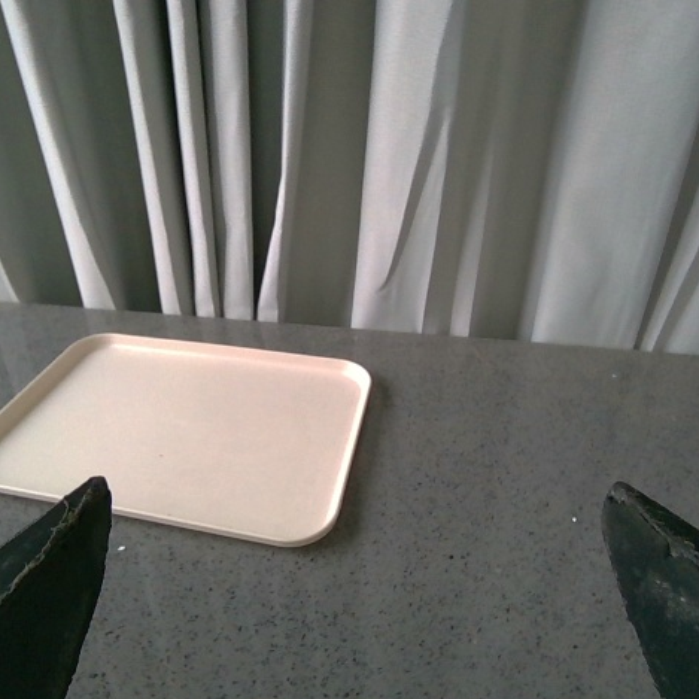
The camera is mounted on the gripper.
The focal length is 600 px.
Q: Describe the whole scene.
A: An empty, pale pinkish tray with rounded corners lies on the left side of a dark grey speckled surface. Light grey curtains hang in folds behind it. Two dark gripper fingers reach in from the lower left and lower right edges.
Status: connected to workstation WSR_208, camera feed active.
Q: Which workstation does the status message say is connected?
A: WSR_208
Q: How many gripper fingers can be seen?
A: Two gripper fingers can be seen.
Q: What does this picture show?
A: It shows an empty pale tray on a speckled grey surface in front of grey curtains, seen from between two dark gripper fingers.
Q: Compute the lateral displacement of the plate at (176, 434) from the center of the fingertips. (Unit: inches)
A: 4.7 inches to the left
